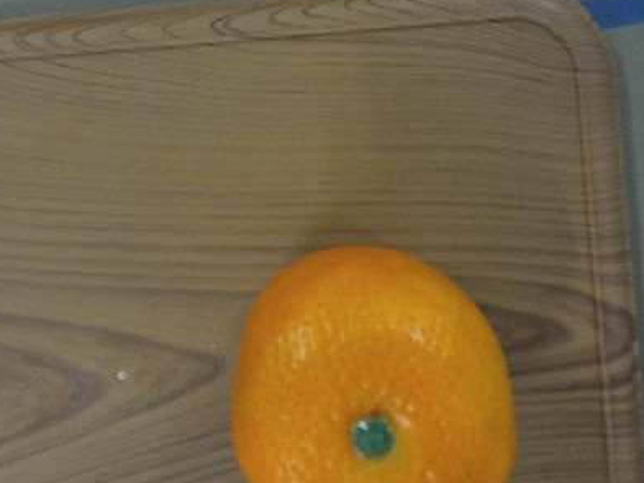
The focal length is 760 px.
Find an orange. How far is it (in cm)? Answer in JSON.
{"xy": [376, 431], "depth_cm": 17.0}
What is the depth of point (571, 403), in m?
0.219
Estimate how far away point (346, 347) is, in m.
0.175
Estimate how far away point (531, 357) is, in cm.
22.0
